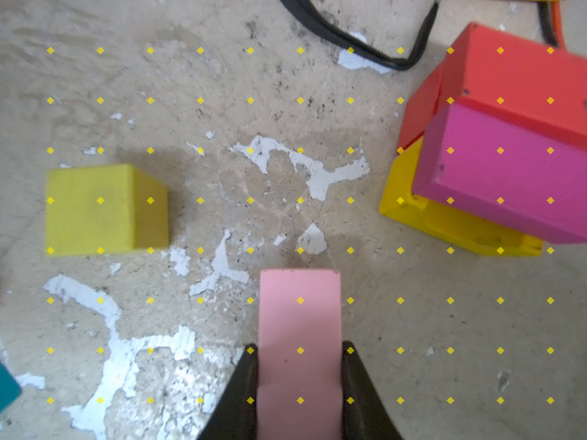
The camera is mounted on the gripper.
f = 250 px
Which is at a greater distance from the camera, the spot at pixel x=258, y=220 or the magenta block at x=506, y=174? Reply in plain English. The spot at pixel x=258, y=220 is deeper.
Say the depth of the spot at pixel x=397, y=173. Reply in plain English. It's 0.114 m away.
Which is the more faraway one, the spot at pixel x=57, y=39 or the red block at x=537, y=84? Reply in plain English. The spot at pixel x=57, y=39 sits farther back.
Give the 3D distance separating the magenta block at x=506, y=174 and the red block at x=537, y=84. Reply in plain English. It's about 0.034 m.
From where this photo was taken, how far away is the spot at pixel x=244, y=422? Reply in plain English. It's 0.070 m away.
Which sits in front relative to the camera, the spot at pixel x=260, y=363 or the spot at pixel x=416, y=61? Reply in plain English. That's the spot at pixel x=260, y=363.
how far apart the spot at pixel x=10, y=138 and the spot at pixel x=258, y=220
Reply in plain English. Around 0.124 m, point to point.
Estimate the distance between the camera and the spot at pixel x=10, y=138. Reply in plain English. About 0.118 m from the camera.
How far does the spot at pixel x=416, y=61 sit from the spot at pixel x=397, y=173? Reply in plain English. They're about 0.059 m apart.
